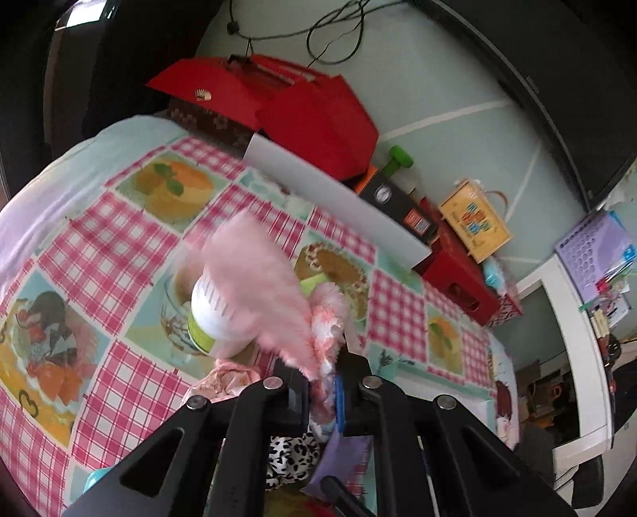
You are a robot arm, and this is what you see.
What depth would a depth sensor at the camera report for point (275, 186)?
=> Roughly 344 millimetres from the viewpoint.
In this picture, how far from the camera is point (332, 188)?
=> Estimated at 396 millimetres.
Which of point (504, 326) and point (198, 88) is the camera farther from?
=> Point (504, 326) is further away.
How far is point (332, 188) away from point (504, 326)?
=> About 1165 millimetres.
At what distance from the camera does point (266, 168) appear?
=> The camera is 390 millimetres from point (266, 168).
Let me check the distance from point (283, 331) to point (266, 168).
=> 367 millimetres or so.
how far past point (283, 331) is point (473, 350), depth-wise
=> It's 319 millimetres farther away.
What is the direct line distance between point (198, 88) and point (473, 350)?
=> Best guess: 767 millimetres.
